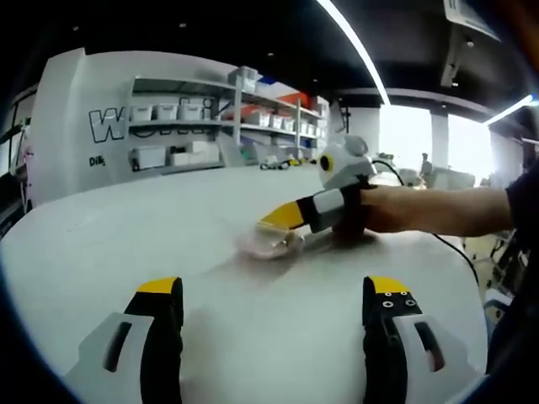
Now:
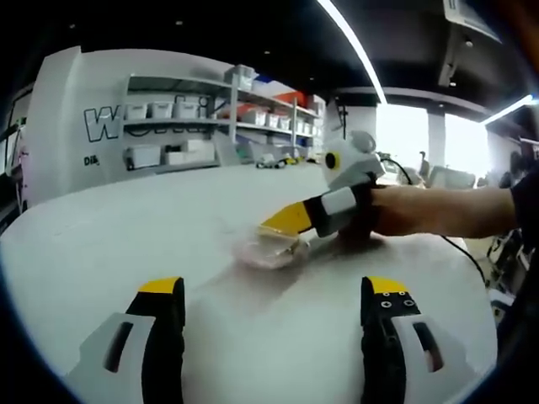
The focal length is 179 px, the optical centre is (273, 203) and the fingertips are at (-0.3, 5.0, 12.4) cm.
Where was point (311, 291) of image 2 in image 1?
[307, 281]
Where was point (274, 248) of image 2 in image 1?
[271, 241]
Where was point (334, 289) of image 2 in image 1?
[329, 280]
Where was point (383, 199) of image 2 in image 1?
[373, 199]
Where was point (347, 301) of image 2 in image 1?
[340, 291]
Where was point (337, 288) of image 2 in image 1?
[331, 279]
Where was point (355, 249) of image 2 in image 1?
[348, 244]
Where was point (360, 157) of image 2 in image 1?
[351, 160]
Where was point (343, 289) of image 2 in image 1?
[337, 281]
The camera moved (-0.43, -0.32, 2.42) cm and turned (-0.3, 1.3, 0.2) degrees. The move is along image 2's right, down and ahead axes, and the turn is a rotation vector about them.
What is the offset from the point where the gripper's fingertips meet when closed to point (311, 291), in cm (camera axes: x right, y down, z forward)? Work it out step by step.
Match in image 1: (307, 281)
Lens distortion: too large to triangulate
Depth by eye ≈ 15.8 cm
Right of the camera ≈ 3.7 cm
Down from the camera ≈ 8.7 cm
From the fingertips = (right, down, depth) − fingertips = (3.7, 8.7, 15.8) − (-0.3, 5.0, 12.4) = (4.0, 3.7, 3.4) cm
Between the fingers? no
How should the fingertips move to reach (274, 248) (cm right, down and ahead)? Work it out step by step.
Match in image 1: (271, 241)
Lens distortion: small
Corrected for the turn = (271, 241) rotated by (0.3, -1.3, -0.2) degrees = (267, 240)
Shift in y = 240 − 248 = -8 px, too small to triangulate
Depth by eye ≈ 13.7 cm
Right of the camera = (x − centre x) × depth / focal length = (274 − 273) × 13.7 / 179 = 0.1 cm
Down from the camera = (y − centre y) × depth / focal length = (248 − 203) × 13.7 / 179 = 3.4 cm
From the fingertips = (right, down, depth) − fingertips = (0.1, 3.4, 13.7) − (-0.3, 5.0, 12.4) = (0.4, -1.6, 1.3) cm
Between the fingers? maybe
